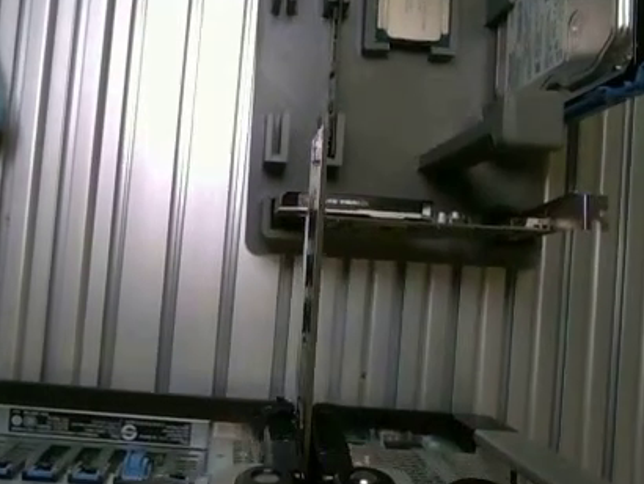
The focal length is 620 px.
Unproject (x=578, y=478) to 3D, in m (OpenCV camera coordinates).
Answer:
(0.122, 0.113, 0.308)

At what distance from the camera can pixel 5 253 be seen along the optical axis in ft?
1.299

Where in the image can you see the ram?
(310, 282)

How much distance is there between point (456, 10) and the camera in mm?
437

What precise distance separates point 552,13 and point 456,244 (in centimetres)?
15.1

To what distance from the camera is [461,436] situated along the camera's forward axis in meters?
0.405

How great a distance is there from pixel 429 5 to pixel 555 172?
0.485 feet

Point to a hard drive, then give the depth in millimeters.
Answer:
(581, 0), 338 millimeters

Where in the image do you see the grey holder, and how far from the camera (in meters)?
(291, 69), 0.423 meters

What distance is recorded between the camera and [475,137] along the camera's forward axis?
0.337 m

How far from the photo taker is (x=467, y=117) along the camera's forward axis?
1.453 ft

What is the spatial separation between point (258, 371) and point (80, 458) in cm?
13.0

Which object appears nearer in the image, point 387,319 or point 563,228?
point 563,228

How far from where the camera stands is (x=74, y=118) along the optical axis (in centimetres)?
40.9

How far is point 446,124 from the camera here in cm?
44.0

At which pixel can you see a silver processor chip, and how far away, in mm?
[413,11], 427 mm

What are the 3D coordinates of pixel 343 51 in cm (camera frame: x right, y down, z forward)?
(1.4, -13.1, 43.0)

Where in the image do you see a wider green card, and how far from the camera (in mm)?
(426,206), 364 mm

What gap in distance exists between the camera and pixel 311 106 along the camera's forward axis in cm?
42.3

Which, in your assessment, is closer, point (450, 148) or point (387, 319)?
point (450, 148)

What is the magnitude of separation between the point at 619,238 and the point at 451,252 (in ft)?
0.422

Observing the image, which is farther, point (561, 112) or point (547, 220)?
point (547, 220)
